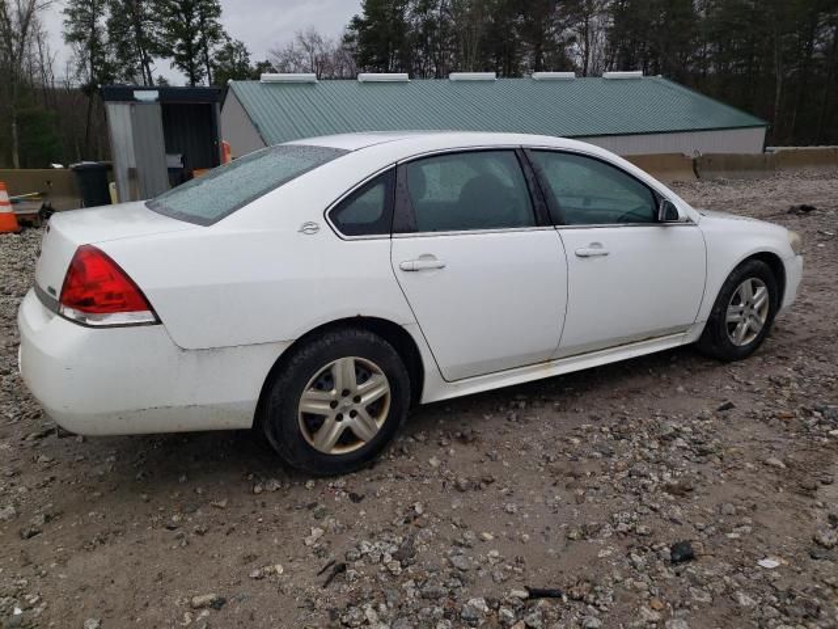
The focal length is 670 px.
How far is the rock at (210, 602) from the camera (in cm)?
244.1
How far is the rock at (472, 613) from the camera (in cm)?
238.5
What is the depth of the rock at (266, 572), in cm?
259.7
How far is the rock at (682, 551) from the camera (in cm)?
267.3
